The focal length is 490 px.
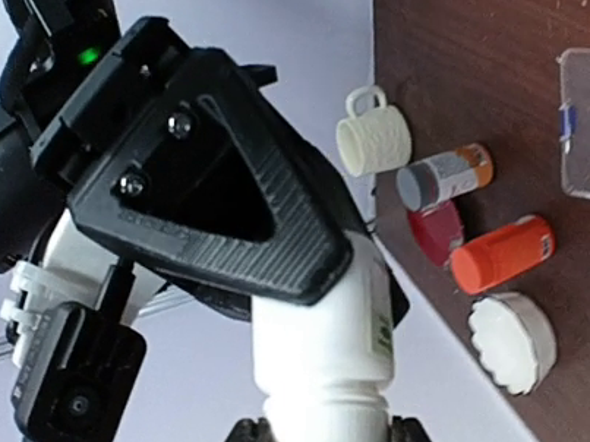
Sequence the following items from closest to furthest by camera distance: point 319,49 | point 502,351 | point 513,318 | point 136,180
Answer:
point 136,180 → point 513,318 → point 502,351 → point 319,49

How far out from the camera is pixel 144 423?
777 millimetres

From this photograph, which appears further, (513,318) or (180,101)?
(513,318)

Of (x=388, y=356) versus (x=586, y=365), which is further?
(x=586, y=365)

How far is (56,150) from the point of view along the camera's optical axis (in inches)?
5.40

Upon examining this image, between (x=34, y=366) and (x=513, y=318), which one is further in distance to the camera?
(x=513, y=318)

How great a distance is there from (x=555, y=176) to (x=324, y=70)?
0.458 meters

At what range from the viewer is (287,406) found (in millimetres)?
91

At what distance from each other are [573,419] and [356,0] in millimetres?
692

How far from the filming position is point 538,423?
1.994ft

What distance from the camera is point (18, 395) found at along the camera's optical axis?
0.140 metres

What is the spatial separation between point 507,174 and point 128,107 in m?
0.483

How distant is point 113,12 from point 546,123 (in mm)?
404

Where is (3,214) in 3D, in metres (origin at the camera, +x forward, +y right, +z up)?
(0.193, -0.129, 0.001)

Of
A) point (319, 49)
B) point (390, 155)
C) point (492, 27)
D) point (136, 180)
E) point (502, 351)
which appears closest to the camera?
point (136, 180)

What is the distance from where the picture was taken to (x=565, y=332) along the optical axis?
0.501 metres

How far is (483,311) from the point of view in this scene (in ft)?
1.966

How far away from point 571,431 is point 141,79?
0.646 metres

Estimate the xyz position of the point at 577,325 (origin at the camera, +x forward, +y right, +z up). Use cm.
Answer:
(47.8, 31.1, -12.1)

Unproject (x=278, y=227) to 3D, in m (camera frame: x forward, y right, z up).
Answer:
(0.103, -0.003, -0.001)

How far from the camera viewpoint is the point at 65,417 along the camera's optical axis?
0.140m

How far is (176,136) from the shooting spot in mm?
129

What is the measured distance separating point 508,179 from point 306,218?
1.607 ft
